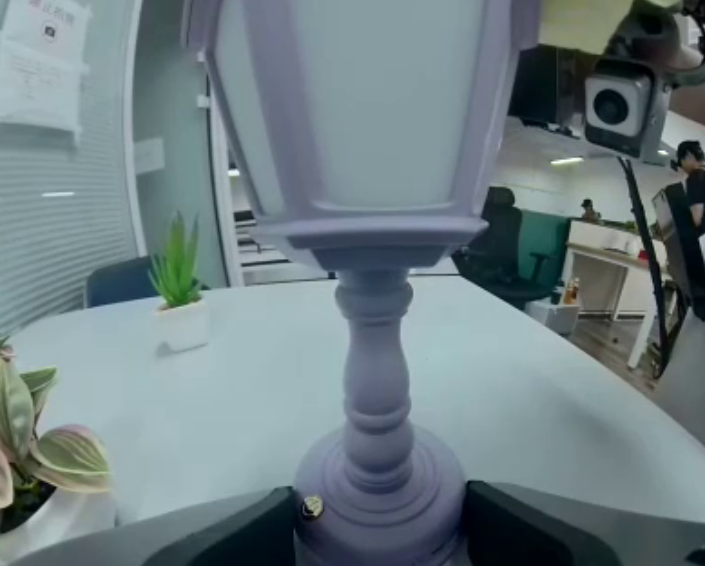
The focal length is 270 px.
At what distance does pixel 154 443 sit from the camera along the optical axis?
0.430 ft

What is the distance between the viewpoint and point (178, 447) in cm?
12.9

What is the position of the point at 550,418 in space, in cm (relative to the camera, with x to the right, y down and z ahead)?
(12.8, 8.1, 13.3)

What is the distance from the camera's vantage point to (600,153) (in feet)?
8.11

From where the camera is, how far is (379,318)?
0.06 m

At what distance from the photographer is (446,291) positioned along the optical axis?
0.42m

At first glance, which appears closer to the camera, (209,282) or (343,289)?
(343,289)

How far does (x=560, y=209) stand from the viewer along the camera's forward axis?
2994 mm

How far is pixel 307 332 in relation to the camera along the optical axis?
284 mm

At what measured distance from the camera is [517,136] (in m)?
3.01

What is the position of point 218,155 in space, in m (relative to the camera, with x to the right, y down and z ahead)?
(-0.904, -0.896, 1.787)

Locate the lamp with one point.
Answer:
(370, 86)

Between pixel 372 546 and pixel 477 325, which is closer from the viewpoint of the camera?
pixel 372 546

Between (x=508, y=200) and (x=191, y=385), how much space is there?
94.16 inches

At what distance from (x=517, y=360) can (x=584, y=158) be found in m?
4.03

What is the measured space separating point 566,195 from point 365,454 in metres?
4.16

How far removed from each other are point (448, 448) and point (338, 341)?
6.77 inches

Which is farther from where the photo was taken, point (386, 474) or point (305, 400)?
point (305, 400)
